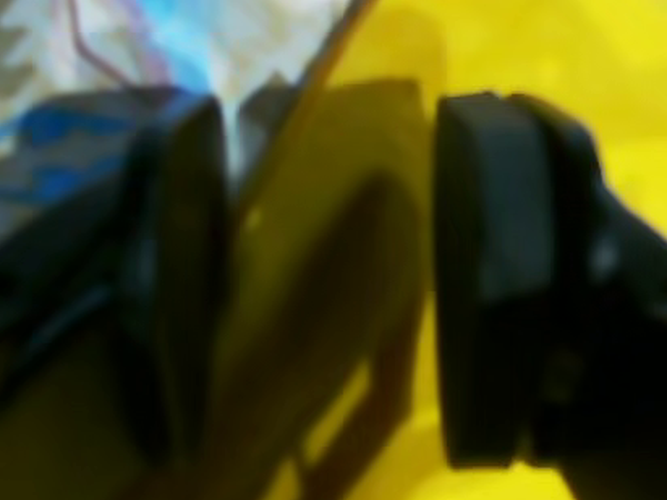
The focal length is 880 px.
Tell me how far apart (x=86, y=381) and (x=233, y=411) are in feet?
0.108

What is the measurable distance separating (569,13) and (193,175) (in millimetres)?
69

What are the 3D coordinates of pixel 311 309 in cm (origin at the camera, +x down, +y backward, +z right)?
(0.8, -12.0, -0.3)

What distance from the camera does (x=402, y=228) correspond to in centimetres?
12.3

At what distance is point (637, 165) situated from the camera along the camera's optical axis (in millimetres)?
142

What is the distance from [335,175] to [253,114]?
0.014 meters

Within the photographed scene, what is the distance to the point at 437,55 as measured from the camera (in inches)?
5.06

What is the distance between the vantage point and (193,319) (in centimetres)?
10.1

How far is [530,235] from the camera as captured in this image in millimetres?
84

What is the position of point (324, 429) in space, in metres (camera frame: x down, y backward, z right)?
(0.025, -0.123, -0.001)

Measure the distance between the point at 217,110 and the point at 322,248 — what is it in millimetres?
23

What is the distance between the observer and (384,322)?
12.4 cm

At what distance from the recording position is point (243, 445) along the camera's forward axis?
0.391 ft

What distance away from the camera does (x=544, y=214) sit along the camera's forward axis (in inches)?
3.36
